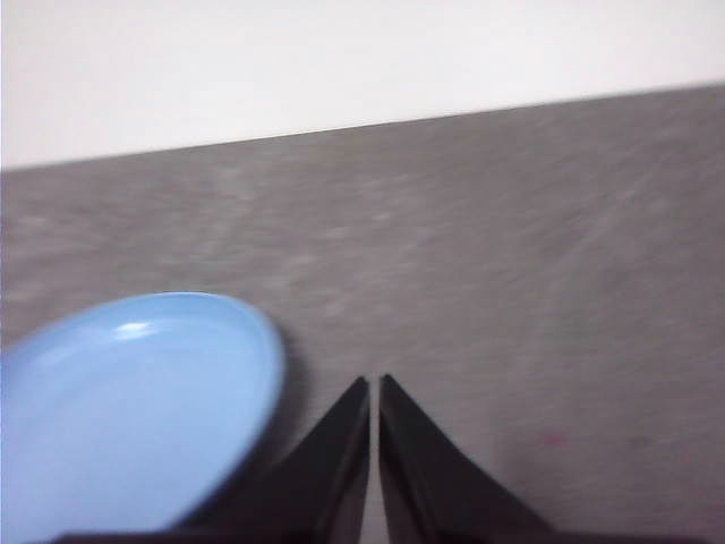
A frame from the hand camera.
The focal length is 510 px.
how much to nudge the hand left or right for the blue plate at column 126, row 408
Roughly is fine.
I'd say 14 cm left.
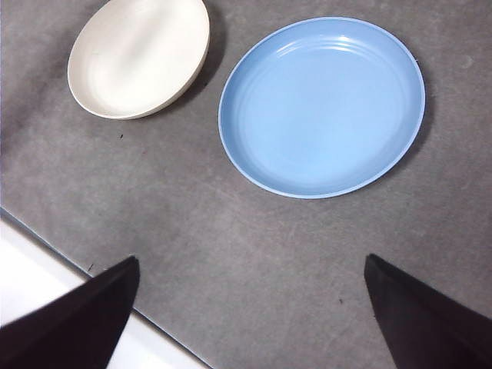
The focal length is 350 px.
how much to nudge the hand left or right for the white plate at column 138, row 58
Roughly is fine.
I'd say 15 cm left.
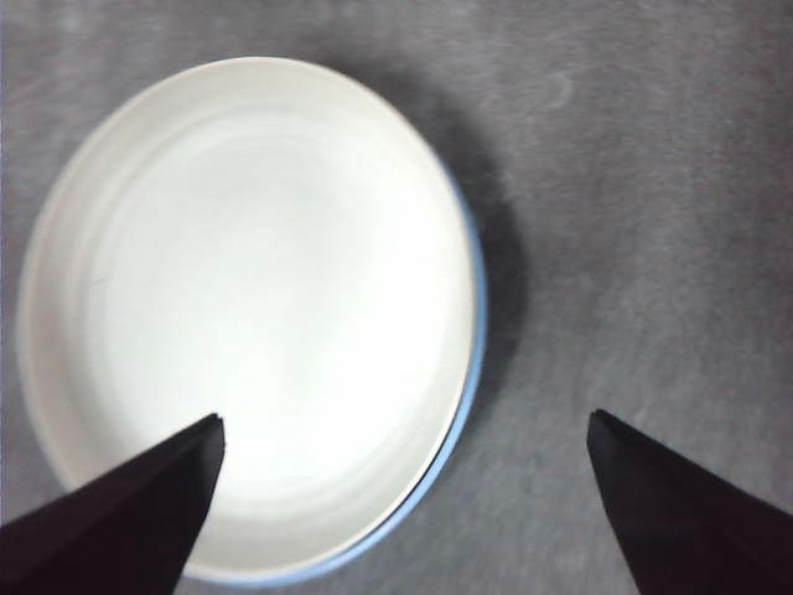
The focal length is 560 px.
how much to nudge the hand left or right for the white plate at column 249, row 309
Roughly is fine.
I'd say 7 cm left.
